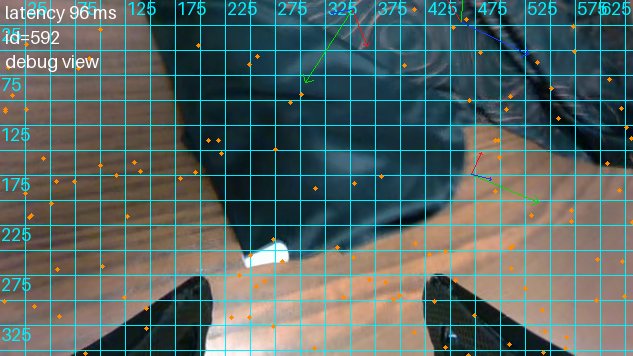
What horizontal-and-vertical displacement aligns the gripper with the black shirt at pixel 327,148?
0.5 centimetres right, 0.6 centimetres up.
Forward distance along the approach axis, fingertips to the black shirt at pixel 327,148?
10.4 centimetres.
